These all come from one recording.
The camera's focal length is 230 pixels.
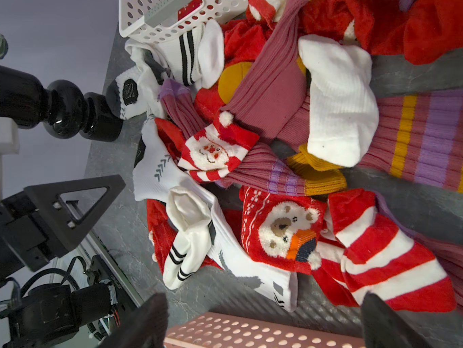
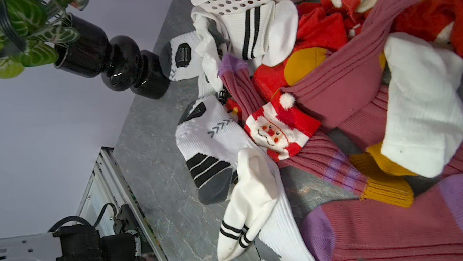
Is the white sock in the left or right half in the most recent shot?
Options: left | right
right

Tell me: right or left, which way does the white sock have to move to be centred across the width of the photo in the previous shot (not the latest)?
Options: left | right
left

